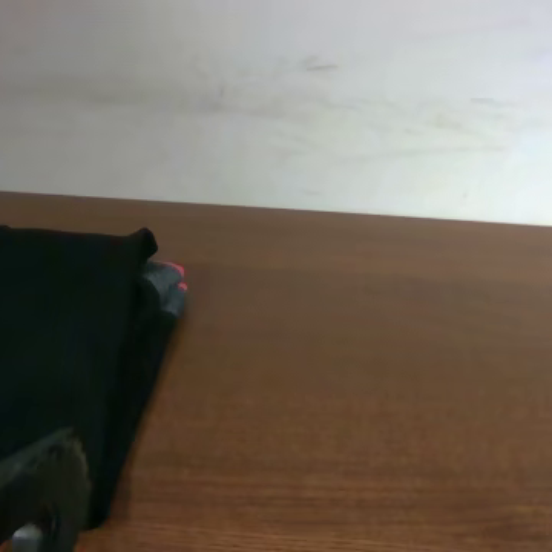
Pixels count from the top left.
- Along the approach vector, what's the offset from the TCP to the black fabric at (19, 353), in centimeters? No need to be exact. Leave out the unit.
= 19
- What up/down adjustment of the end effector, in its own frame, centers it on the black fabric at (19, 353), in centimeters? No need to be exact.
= down 11
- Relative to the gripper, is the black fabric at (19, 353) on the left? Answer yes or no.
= Yes
